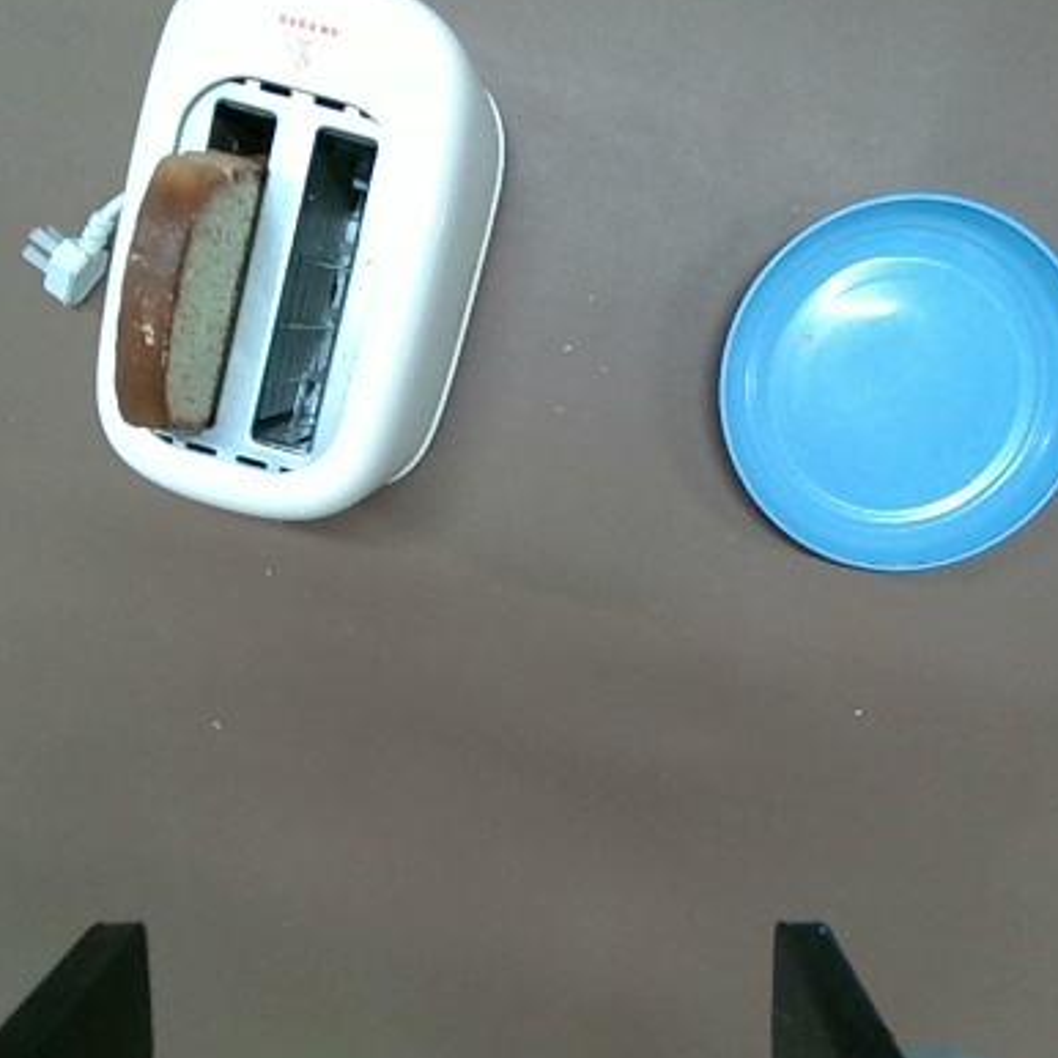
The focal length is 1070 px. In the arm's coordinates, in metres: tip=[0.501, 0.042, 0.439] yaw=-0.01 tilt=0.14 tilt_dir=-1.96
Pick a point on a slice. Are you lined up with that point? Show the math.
Slice: at (204, 195)
Spot straight below the gripper: (556, 478)
Gap right in the image ≈ -0.113 m
Gap up in the image ≈ 0.135 m
Image right, in the arm's axes = (cos(yaw), sin(yaw)) = (cos(-0.01), sin(-0.01)) = (1.000, -0.010)
Image up, in the arm's axes = (-sin(yaw), cos(yaw)) = (0.010, 1.000)
Move = gap right × image right + gap up × image up = -0.113 × (1.000, -0.010) + 0.135 × (0.010, 1.000) = (-0.112, 0.136) m
New position = tip + move = (0.501, 0.042) + (-0.112, 0.136) = (0.389, 0.178) m
Distance to move = √((-0.112)² + 0.136²) = 0.176 m
Lined up (within 0.02 m)? 0.176 ≥ 0.02, so no
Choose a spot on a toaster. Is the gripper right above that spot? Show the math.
Toaster: at (300, 64)
Spot straight below the gripper: (556, 478)
Gap right in the image ≈ -0.091 m
Gap up in the image ≈ 0.188 m
Image right, in the arm's axes = (cos(yaw), sin(yaw)) = (cos(-0.01), sin(-0.01)) = (1.000, -0.010)
Image up, in the arm's axes = (-sin(yaw), cos(yaw)) = (0.010, 1.000)
Move = gap right × image right + gap up × image up = -0.091 × (1.000, -0.010) + 0.188 × (0.010, 1.000) = (-0.089, 0.189) m
New position = tip + move = (0.501, 0.042) + (-0.089, 0.189) = (0.412, 0.231) m
Distance to move = √((-0.089)² + 0.189²) = 0.209 m
Lined up (within 0.02 m)? 0.209 ≥ 0.02, so no
